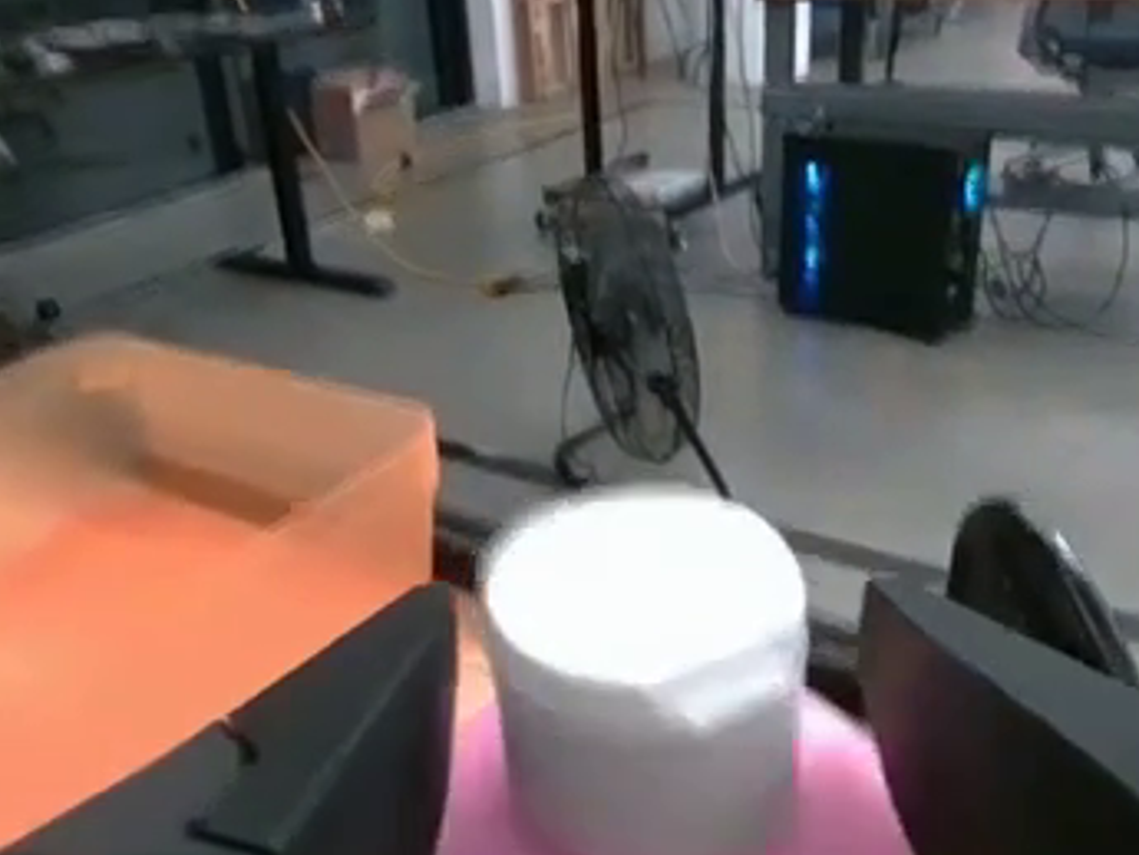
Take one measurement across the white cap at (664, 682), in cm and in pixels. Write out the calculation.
True size ≈ 2.7 cm
Endpoints: (500, 694), (799, 674)
Size in the image = √((799 - 500)² + (694 - 674)²) = 300 px
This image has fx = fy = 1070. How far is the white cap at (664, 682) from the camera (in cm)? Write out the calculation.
Depth = focal length · true size / size in the image = 1070 · 2.7 / 300 = 9.6 cm
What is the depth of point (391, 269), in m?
3.425
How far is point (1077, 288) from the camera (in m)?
2.836
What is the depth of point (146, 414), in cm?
42.6
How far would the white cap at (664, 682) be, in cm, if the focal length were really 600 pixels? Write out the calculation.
Depth = focal length · true size / size in the image = 600 · 2.7 / 300 = 5.4 cm
